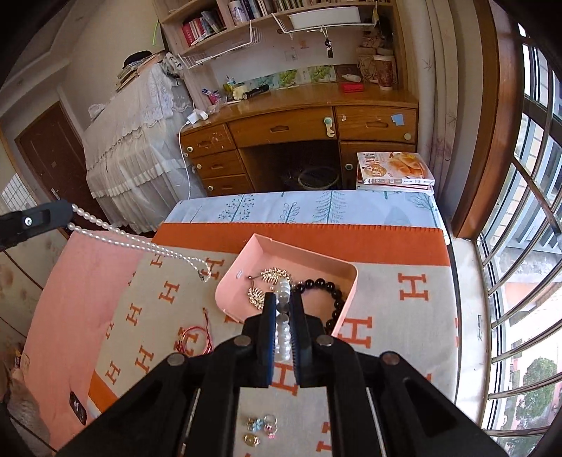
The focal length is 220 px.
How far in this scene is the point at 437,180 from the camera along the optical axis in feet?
2.420

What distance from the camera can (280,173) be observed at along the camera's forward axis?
1316mm

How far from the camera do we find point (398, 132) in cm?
68.1

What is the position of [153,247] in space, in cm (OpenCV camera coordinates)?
(-33.2, 1.3, 48.7)

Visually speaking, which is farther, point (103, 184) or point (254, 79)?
point (103, 184)

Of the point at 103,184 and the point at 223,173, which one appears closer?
the point at 223,173

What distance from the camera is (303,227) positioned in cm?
39.6

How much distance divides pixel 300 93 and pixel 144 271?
3.275ft

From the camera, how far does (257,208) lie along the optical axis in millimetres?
471

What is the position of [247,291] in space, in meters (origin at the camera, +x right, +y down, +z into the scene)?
(-0.056, 0.080, 0.337)

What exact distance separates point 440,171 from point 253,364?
990 millimetres

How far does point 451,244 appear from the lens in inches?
25.34

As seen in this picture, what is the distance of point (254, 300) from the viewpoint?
12.57 inches

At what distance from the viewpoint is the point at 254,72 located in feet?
3.450

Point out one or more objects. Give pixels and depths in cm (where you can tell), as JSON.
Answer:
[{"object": "orange-and-cream blanket", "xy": [403, 316], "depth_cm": 24.7}, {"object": "pearl bracelet", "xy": [282, 330]}, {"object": "long pearl necklace", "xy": [140, 241]}, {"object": "red cord bracelet", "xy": [195, 339]}, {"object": "pink tray", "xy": [351, 281]}, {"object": "black bead bracelet", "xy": [324, 287]}]

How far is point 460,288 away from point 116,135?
2131 mm

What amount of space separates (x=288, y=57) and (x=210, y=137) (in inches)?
27.81

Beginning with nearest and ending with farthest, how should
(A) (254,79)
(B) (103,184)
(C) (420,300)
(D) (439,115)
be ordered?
(C) (420,300) < (D) (439,115) < (A) (254,79) < (B) (103,184)
